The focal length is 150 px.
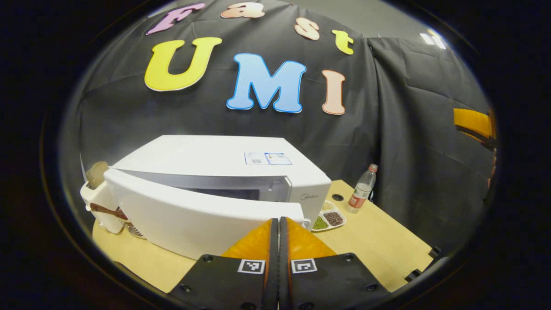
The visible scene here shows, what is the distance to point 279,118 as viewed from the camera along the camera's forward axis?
0.653 meters

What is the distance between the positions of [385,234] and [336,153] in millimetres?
580

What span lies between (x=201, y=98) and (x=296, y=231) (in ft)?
1.986

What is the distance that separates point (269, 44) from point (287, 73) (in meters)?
0.208

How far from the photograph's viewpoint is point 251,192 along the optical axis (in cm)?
26.6

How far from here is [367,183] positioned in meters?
0.451

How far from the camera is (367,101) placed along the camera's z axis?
772 mm

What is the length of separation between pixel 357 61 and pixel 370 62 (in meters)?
0.128

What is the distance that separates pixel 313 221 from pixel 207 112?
1.849 ft

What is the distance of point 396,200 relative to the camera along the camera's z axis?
649 millimetres

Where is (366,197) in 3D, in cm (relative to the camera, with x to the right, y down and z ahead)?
(34.7, 18.5, 46.3)

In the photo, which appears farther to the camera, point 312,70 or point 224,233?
point 312,70

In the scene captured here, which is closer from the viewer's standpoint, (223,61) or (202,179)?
(202,179)

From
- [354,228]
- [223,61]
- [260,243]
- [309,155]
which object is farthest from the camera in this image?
[309,155]

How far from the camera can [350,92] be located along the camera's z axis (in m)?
0.752

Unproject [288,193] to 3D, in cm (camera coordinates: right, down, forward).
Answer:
(2.0, 7.2, 23.0)

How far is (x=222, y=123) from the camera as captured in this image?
1.863 feet

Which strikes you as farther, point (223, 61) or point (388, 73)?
point (388, 73)

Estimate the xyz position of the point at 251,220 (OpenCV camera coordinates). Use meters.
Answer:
(-0.025, 0.077, 0.135)

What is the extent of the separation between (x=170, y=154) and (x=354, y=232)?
2.008 ft

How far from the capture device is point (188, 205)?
0.425 feet

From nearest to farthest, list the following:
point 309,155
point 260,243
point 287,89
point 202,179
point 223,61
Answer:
1. point 260,243
2. point 202,179
3. point 223,61
4. point 287,89
5. point 309,155

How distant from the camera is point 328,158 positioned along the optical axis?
803 mm
